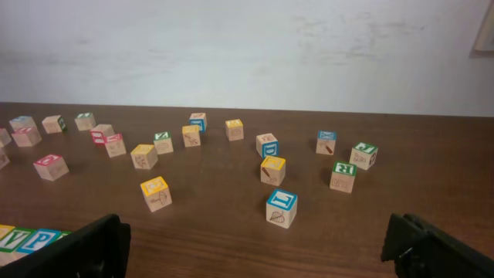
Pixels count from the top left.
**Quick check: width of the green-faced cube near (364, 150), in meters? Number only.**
0.042

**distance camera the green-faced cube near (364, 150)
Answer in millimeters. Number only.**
411

